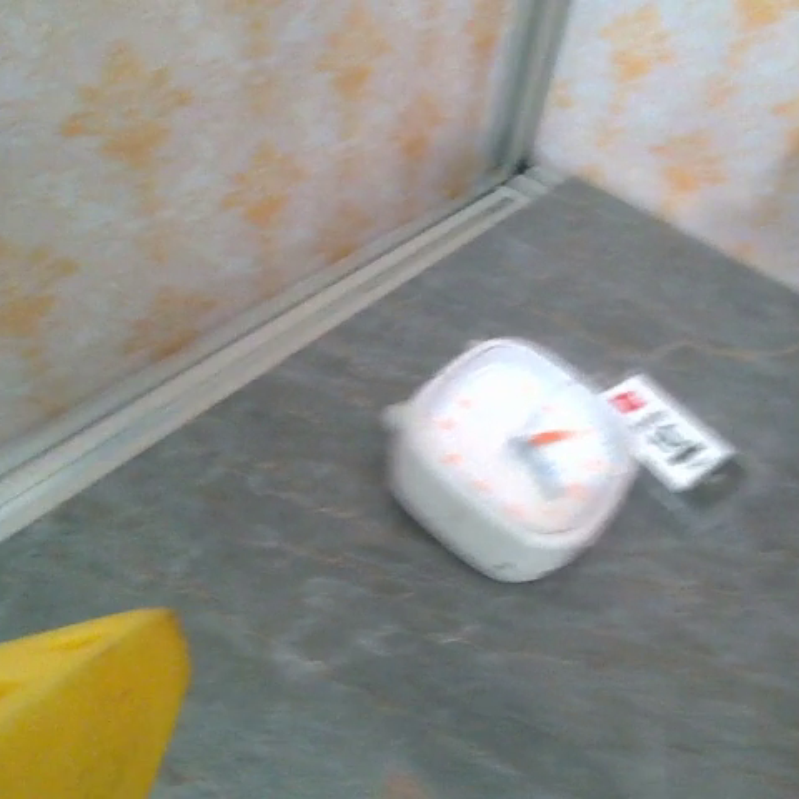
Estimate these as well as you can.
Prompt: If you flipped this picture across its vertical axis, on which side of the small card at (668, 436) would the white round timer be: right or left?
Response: right

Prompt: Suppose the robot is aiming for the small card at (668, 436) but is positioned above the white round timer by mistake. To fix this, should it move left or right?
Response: right

